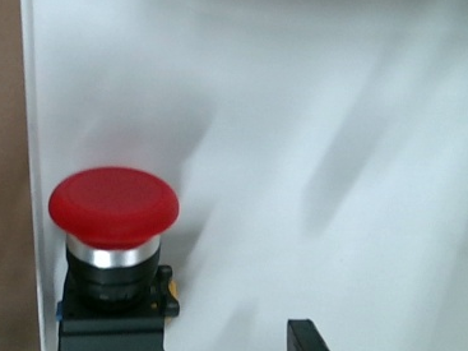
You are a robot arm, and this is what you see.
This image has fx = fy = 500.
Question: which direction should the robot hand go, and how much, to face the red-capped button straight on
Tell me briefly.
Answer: Shift 0.8 centimeters left and 4.2 centimeters up.

